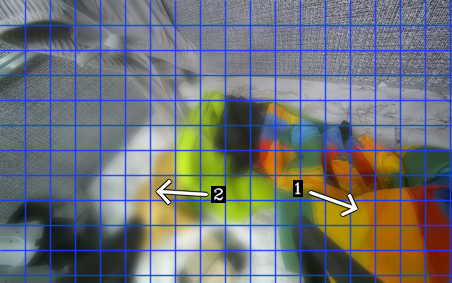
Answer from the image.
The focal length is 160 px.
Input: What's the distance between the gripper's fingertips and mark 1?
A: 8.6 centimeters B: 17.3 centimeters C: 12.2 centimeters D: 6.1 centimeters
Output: B: 17.3 centimeters
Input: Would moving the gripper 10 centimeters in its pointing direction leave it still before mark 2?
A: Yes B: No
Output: A: Yes
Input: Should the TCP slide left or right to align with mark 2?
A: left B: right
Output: A: left
